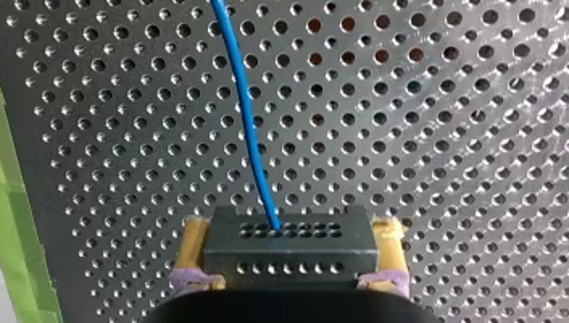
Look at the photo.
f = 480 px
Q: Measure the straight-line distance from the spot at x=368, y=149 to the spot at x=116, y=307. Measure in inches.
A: Roughly 9.9 inches.
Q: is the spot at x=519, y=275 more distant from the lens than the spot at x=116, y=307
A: nope
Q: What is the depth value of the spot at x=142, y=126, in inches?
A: Approximately 13.0 inches.
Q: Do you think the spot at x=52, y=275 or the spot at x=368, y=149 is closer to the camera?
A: Looks like the spot at x=368, y=149.
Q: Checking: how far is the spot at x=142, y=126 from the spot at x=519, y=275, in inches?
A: About 11.3 inches.
